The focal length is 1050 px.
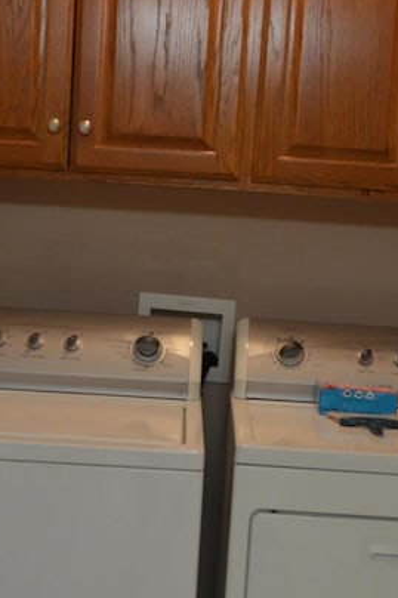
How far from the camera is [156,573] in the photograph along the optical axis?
2.05 meters

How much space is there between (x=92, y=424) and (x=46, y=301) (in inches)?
31.3

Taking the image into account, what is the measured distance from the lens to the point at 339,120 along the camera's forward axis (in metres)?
2.56

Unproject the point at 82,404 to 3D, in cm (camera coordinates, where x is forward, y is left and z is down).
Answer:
(240, 27, 24)

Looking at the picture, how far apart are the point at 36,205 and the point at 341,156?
86 cm

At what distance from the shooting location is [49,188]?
2.90 metres

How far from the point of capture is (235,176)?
8.47 ft

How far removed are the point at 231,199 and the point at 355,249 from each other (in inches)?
14.7

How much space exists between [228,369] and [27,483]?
97 cm

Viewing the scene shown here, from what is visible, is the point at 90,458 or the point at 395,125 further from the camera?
the point at 395,125

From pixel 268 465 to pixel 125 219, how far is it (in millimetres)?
1072

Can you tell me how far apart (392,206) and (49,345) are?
1.04m

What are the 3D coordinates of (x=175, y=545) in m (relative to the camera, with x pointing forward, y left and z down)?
(2.05, 0.05, 0.48)

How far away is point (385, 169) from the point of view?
8.46 ft

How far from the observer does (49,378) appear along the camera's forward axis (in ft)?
8.32

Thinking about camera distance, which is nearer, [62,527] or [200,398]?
[62,527]

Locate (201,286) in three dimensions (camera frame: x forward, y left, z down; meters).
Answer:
(2.92, -0.01, -0.03)

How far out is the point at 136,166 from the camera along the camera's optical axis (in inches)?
101

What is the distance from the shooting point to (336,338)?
8.74ft

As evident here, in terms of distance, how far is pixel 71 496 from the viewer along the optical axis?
6.67ft

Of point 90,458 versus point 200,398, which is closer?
point 90,458
